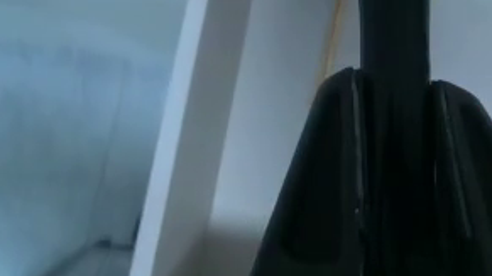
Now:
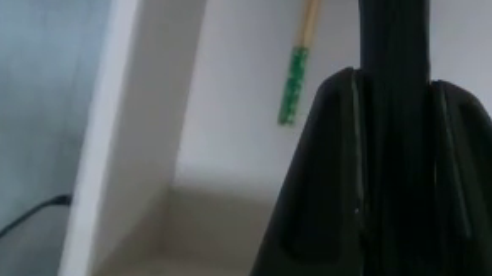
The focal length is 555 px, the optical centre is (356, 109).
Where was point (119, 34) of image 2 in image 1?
[176, 107]
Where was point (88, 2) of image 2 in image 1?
[125, 68]
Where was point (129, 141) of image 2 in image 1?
[180, 191]
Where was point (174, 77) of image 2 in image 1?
[213, 138]
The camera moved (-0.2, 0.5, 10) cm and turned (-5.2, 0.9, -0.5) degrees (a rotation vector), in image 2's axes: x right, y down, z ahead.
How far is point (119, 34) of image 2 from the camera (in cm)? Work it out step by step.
In image 1: (176, 107)
Lens distortion: small
Without the rotation = (176, 107) rotated by (5.2, -0.9, 0.5) degrees = (166, 55)
Disparity in x = 166 - 119 = 47 px
Pixels from centre = 166 - 356 = -190 px
Depth = (focal length * move right - pixels from centre * move ahead) / disparity = (555 * (-0.2) - (-190) * 10) / 47 = (-111 - (-1900)) / 47 = 1789 / 47 = 38.1 cm
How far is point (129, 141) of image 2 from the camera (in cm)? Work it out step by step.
In image 1: (180, 191)
Lens distortion: small
Without the rotation = (180, 191) rotated by (5.2, -0.9, 0.5) degrees = (172, 139)
Disparity in x = 172 - 129 = 43 px
Pixels from centre = 172 - 356 = -184 px
Depth = (focal length * move right - pixels from centre * move ahead) / disparity = (555 * (-0.2) - (-184) * 10) / 43 = (-111 - (-1840)) / 43 = 1729 / 43 = 40.2 cm
